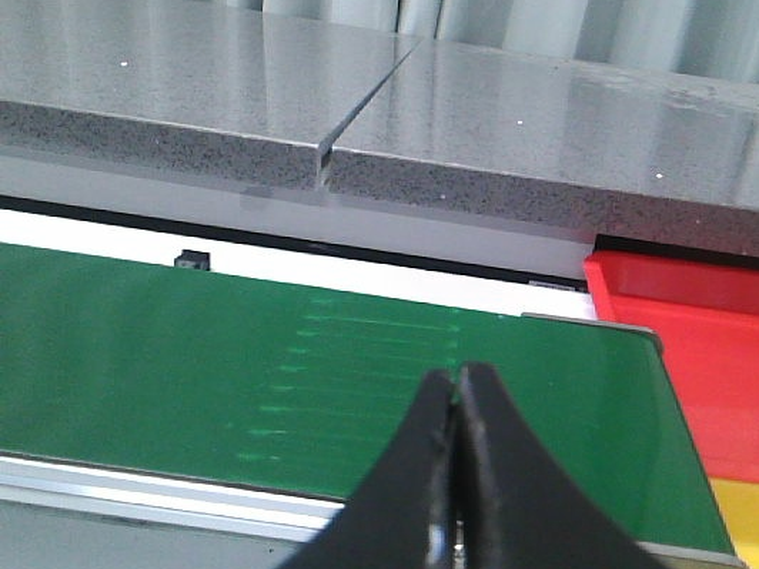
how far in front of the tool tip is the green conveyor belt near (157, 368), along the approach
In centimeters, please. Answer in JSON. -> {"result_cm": 16.8}
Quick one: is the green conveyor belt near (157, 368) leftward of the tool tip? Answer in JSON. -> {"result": true}
